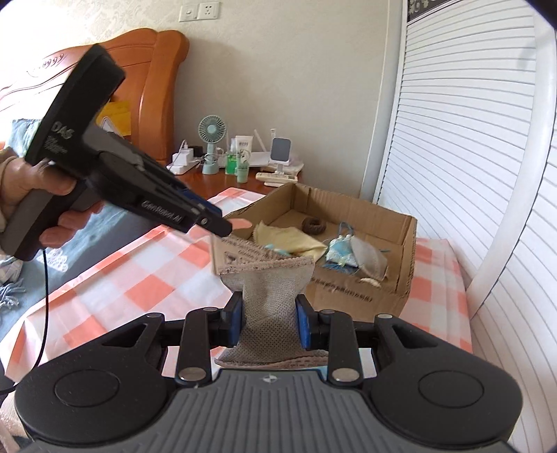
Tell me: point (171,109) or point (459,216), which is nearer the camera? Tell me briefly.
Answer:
The nearer to the camera, of point (171,109) and point (459,216), is point (459,216).
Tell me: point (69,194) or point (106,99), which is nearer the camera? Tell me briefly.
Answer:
The nearer to the camera, of point (69,194) and point (106,99), is point (106,99).
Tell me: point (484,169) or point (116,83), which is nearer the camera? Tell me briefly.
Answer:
The nearer to the camera, of point (484,169) and point (116,83), is point (116,83).
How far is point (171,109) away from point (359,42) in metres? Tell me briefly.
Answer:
The Euclidean distance from point (171,109) to point (359,42) measures 0.79 m.
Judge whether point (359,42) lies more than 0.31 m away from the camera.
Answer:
yes
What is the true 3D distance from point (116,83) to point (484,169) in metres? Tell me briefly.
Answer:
Between point (116,83) and point (484,169), the distance is 0.58 m.
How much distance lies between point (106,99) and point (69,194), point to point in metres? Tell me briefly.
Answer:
Between point (106,99) and point (69,194), the distance is 0.07 m.
